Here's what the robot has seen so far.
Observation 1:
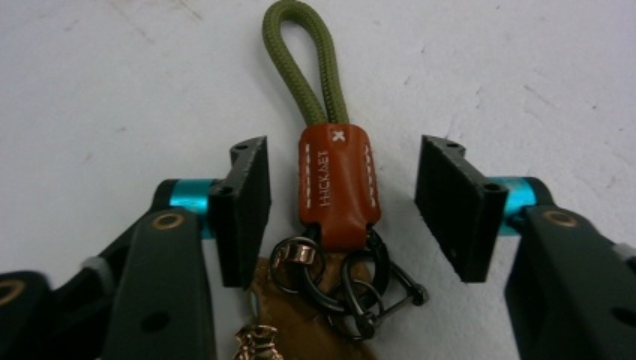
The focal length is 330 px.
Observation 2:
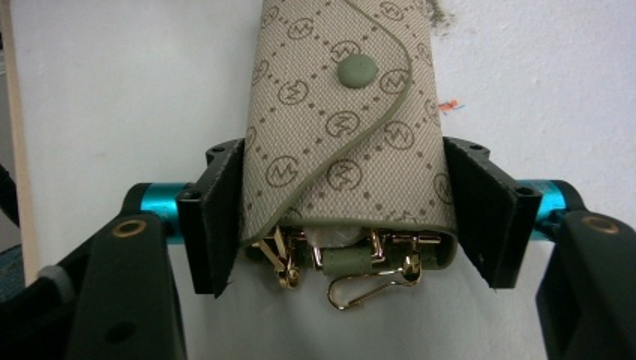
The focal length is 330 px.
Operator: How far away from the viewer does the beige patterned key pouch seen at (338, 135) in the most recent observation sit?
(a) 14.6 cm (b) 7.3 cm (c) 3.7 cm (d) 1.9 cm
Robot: b
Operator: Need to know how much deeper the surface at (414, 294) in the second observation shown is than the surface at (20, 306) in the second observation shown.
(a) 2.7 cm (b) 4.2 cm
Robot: b
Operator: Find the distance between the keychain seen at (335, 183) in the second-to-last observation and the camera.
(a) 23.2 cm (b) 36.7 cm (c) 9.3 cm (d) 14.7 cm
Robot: c
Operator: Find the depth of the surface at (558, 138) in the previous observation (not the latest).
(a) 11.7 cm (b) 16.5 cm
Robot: a
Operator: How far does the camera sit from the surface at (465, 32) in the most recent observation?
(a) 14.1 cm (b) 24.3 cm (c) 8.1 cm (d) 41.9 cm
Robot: a
